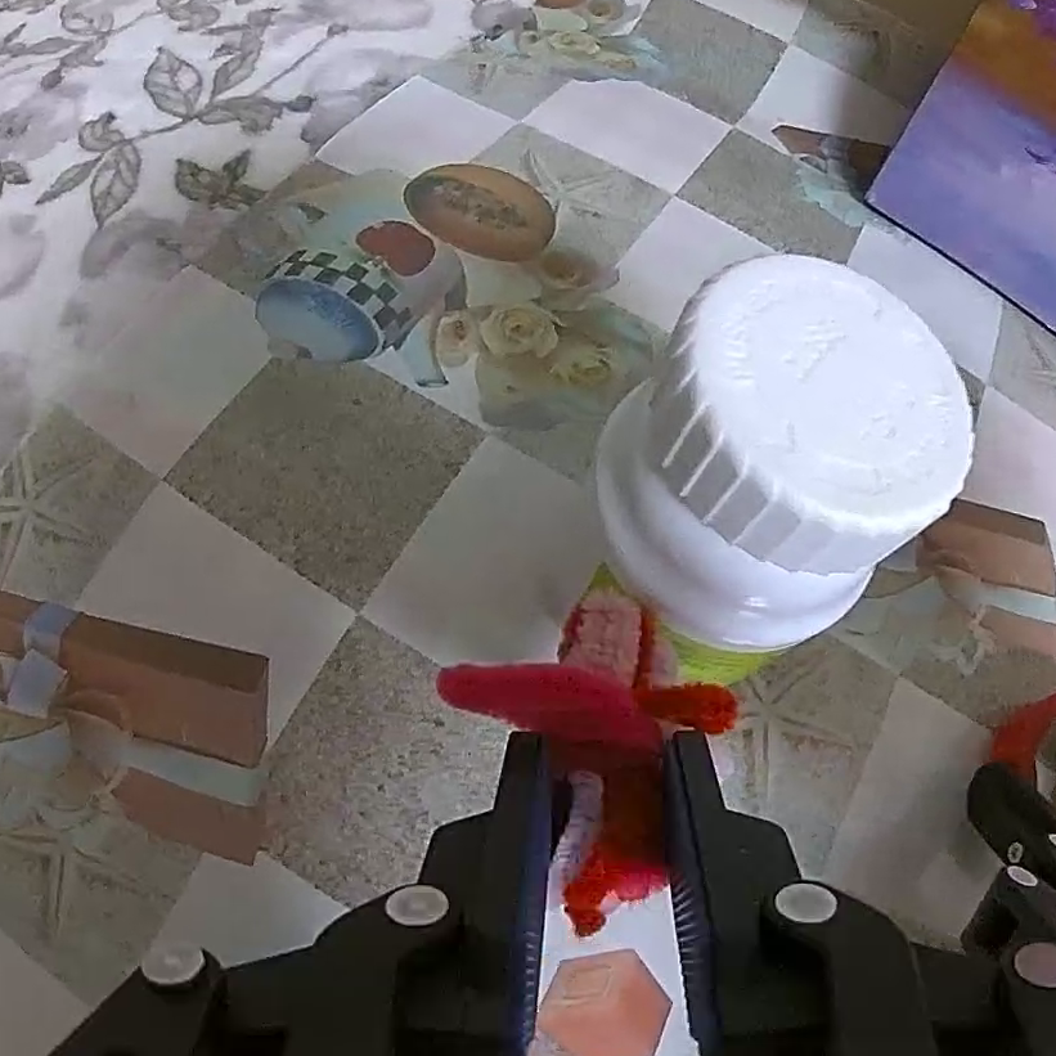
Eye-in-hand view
For someone facing the lens head-on, which arm, left or right, would have to reach across their body to touch the bottle seen at (x=796, y=432)?

right

If x increases rightward in the image, is the image x of the bottle seen at (x=796, y=432) minus the image x of the fuzzy toy negative or positive?

positive

Turn the image a quarter turn counterclockwise. Which of the fuzzy toy or the bottle seen at (x=796, y=432) would then be further right?

the fuzzy toy

